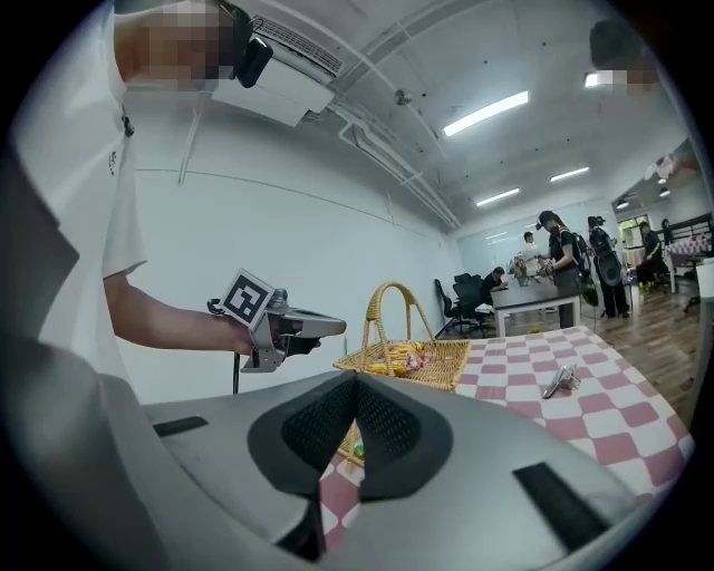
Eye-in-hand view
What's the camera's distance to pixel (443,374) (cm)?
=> 22.1 centimetres.
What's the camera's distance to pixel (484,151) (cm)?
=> 259.1 centimetres.
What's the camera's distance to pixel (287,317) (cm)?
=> 23.4 centimetres.
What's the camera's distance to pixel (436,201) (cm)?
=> 311.1 centimetres.
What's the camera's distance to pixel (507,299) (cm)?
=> 134.2 centimetres.
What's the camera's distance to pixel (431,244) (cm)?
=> 358.8 centimetres.
